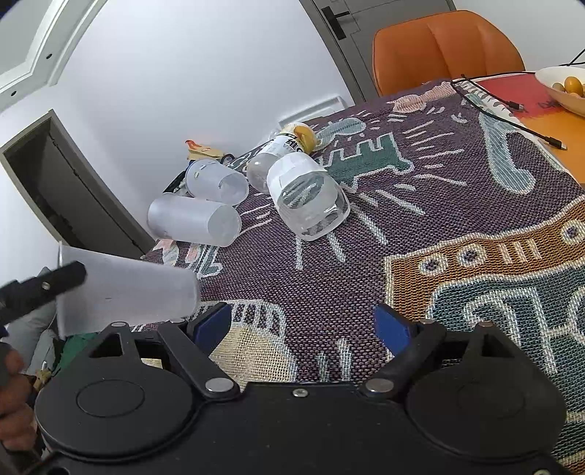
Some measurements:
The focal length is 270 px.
Which way would a fan aimed from the frosted plastic cup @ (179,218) at the bottle @ (311,203) push the air, left or right as seen by the camera? Format: JSON

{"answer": "right"}

Approaching the frosted plastic cup to sweep it over to the bottle @ (311,203): come at it from the right or left, in camera terms? Format: JSON

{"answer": "left"}

Does the bottle @ (311,203) fail to be farther from the lens than the frosted plastic cup? Format: JSON

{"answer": "yes"}

